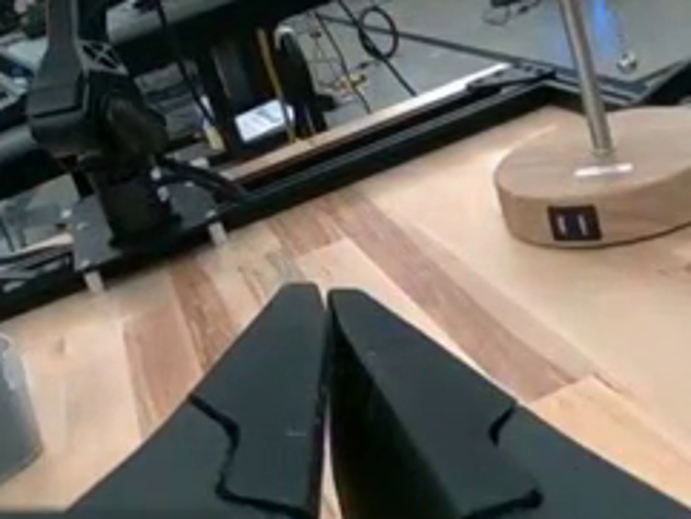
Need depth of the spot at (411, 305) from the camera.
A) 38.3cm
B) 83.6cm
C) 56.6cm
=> C) 56.6cm
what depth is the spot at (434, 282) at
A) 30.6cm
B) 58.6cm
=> B) 58.6cm
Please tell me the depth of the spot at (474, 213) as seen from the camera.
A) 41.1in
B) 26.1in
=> B) 26.1in
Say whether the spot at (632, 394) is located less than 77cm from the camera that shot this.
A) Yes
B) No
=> A) Yes
